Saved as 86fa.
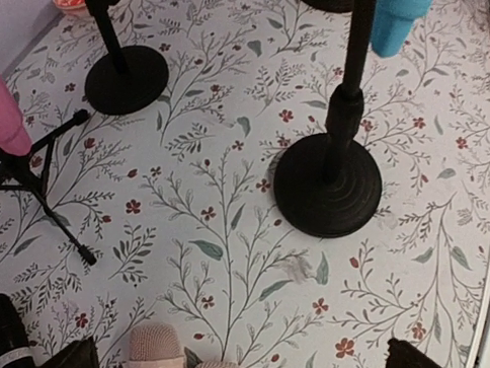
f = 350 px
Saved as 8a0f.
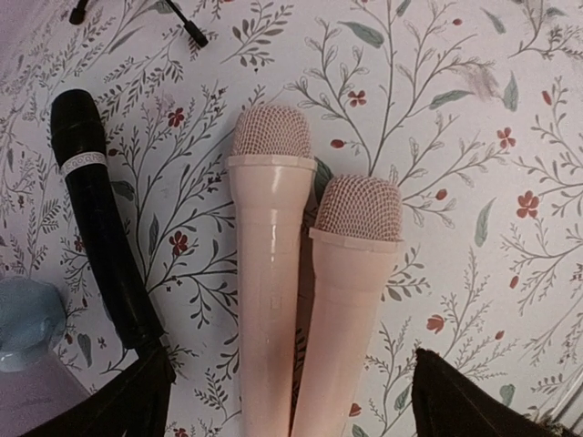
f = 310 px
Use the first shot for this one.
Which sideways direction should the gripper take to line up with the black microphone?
left
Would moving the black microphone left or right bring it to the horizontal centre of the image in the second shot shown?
right
